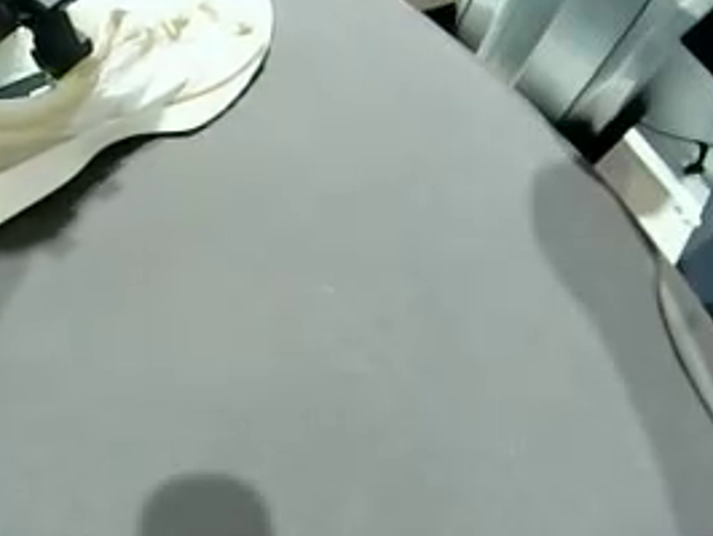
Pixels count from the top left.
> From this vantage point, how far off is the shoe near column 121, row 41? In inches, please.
Approx. 11.9 in
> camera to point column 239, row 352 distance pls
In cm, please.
Approx. 31.8 cm
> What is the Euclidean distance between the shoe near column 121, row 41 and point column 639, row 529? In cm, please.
Approx. 47.3 cm
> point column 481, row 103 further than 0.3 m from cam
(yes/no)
Yes
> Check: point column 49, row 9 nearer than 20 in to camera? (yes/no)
Yes
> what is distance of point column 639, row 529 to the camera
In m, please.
Approx. 0.351 m
